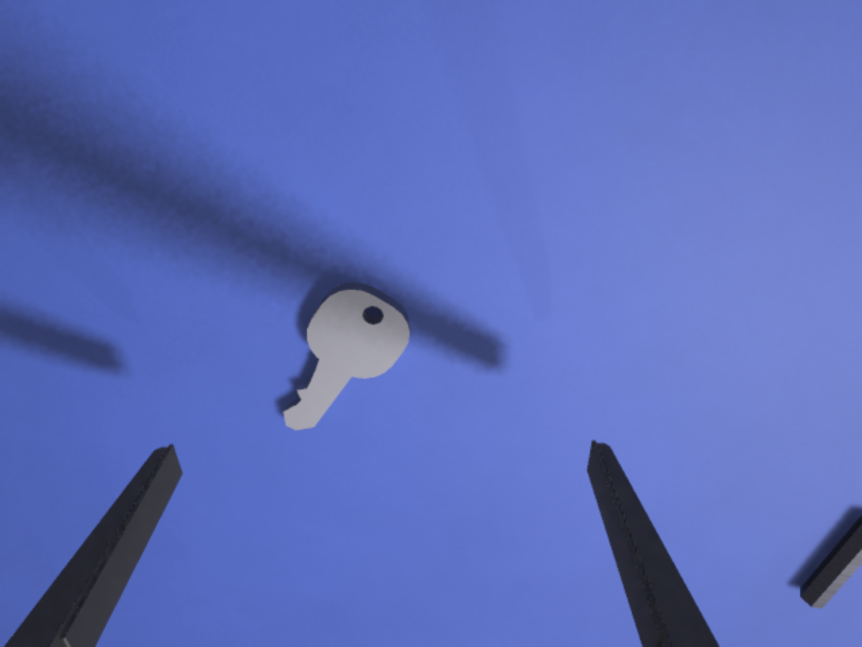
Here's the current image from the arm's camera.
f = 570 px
How should the jaws travel relative to themselves to get to the key at (348,347)? -> I'd say 0.008 m to the left, 0.013 m up and 0.017 m forward.
Say how far the tool tip is from point (186,503). -> 0.063 m from the fingertips.
Determine whether point (489,643) is within 0.23 m of the end-effector fingertips. Write 1 for yes and 0 for no. -> 1
Along the approach direction, how far is point (257,464) past the fingertips? -> Still 0.019 m.
